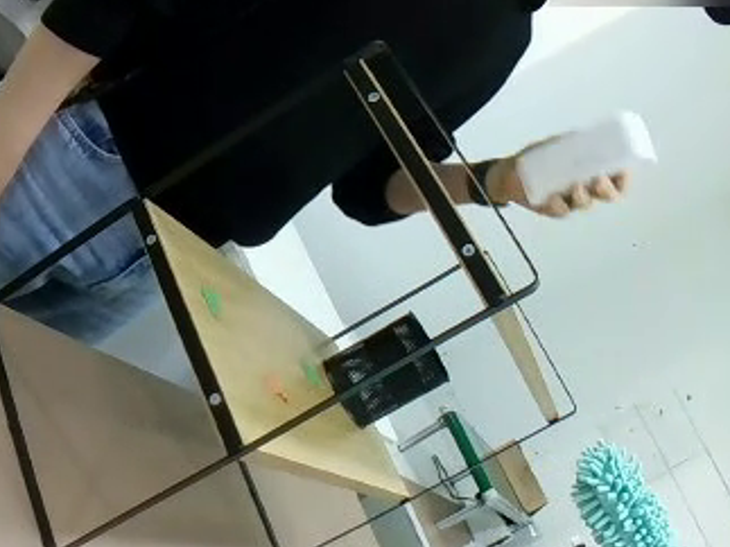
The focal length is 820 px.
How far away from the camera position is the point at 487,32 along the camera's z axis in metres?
0.84

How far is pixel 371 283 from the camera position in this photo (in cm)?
216.5

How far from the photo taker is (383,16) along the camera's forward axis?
774 mm

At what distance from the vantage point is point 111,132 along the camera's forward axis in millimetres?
811

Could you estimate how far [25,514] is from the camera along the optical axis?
0.64 metres

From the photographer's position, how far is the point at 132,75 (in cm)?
77.6

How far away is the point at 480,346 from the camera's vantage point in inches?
103.43

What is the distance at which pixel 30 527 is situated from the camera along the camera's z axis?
0.64 meters
